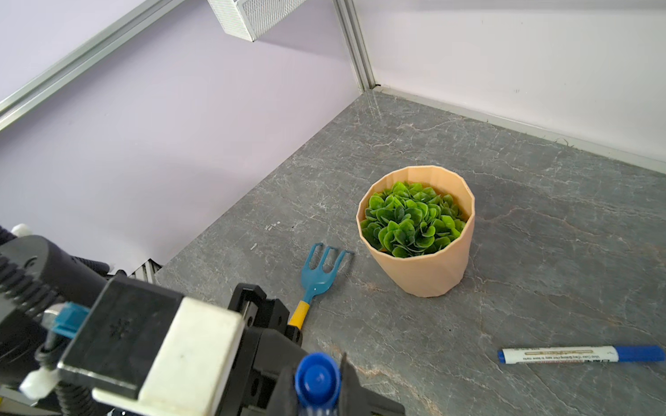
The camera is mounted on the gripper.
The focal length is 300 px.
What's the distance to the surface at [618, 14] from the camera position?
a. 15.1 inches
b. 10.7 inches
a
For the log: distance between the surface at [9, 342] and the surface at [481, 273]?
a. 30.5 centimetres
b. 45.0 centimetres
b
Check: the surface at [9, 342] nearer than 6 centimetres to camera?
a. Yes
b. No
b
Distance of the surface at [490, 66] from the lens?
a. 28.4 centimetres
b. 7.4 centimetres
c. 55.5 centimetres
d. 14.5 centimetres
c
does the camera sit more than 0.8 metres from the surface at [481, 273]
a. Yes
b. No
b
